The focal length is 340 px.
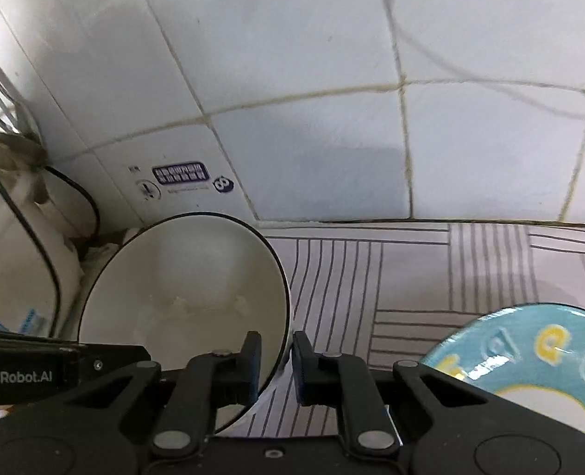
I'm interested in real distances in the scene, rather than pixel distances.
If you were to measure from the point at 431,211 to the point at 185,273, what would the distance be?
0.713 ft

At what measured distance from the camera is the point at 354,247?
29.1cm

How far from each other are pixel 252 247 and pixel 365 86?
142 mm

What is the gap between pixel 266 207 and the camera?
0.34m

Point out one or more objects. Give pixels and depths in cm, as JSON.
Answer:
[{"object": "mat", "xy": [439, 276], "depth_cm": 25.0}, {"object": "blue plate", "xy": [556, 367], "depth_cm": 15.3}]

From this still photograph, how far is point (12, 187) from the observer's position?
26.1 cm

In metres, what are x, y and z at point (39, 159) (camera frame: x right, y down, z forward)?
(-0.267, -0.089, 0.286)

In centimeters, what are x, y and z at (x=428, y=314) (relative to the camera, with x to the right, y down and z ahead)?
(10.0, 5.5, 23.3)

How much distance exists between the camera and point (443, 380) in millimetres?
78

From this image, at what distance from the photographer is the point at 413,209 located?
0.29 meters

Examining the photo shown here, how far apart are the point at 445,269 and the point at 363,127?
12.7 cm

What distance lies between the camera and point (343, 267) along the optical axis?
0.924 feet

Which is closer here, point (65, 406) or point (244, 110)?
point (65, 406)

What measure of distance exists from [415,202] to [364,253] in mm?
66

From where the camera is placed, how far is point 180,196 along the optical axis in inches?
13.77

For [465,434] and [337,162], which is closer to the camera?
[465,434]

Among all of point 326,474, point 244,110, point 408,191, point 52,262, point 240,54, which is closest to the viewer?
point 326,474

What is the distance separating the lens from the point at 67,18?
0.20 m
